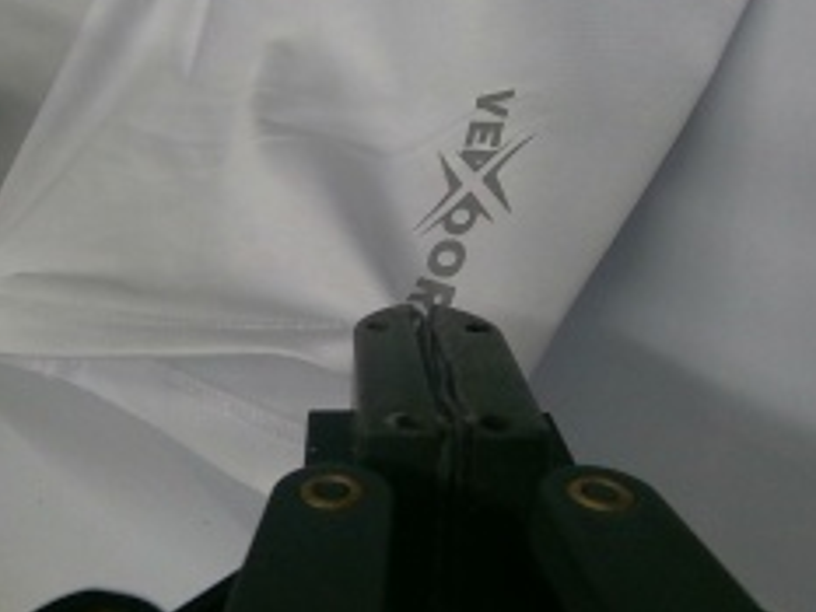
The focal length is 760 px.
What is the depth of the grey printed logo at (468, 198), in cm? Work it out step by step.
Real span ≈ 1.5 cm
Edge pixels: (446, 192), (510, 211)
Span in the image = √((510 − 446)² + (211 − 192)²) = 67 px
Depth = focal length × real span ÷ span in the image = 760 × 1.5 ÷ 67 = 17.0 cm
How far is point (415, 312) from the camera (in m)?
0.114
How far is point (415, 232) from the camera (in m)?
0.173
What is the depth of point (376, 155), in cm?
18.7
